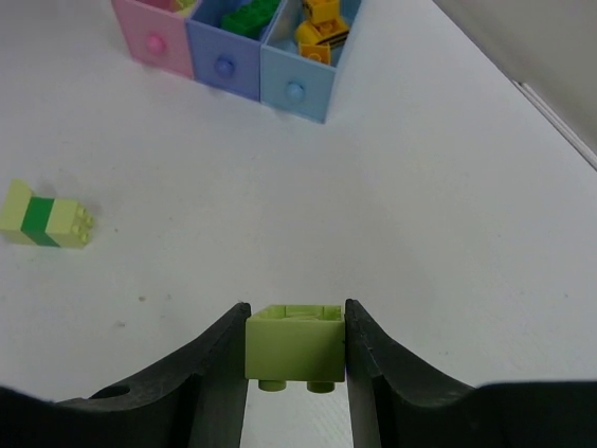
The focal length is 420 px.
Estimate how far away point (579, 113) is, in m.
0.498
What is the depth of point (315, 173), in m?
0.426
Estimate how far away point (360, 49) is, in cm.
49.9
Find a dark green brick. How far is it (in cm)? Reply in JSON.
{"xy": [39, 209], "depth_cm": 34.3}
